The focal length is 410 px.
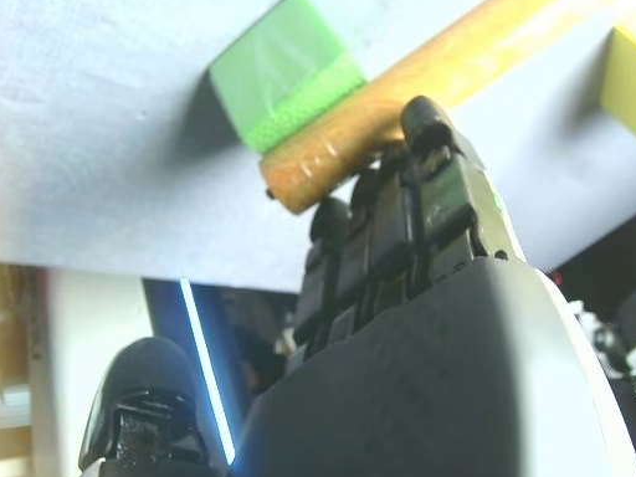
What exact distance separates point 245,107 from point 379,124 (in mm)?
64

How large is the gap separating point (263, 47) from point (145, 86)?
0.064 m

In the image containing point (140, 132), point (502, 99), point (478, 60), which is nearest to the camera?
point (478, 60)

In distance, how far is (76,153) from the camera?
228mm

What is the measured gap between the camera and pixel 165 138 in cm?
24.2

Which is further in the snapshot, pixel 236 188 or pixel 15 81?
pixel 236 188

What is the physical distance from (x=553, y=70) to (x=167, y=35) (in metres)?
0.289

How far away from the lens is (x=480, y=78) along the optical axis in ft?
0.543

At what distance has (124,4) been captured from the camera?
182mm

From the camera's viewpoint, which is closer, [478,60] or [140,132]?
[478,60]

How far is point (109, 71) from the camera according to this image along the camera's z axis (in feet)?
0.660

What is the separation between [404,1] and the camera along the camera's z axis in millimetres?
228

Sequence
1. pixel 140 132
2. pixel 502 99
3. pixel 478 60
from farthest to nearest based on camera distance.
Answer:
pixel 502 99
pixel 140 132
pixel 478 60

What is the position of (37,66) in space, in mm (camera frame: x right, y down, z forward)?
(-122, -75, 188)

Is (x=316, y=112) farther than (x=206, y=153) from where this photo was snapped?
No

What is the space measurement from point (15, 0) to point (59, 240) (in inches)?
5.82

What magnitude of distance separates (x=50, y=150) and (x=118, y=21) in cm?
7.9

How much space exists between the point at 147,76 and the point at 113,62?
0.051 feet

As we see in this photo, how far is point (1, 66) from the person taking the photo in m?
0.182

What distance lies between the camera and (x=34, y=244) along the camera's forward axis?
0.871 feet

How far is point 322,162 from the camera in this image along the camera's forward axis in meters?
0.172

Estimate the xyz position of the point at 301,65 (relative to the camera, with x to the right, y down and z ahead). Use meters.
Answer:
(-0.007, -0.074, 0.182)

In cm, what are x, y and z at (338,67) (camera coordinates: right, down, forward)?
(0.9, -7.1, 17.5)
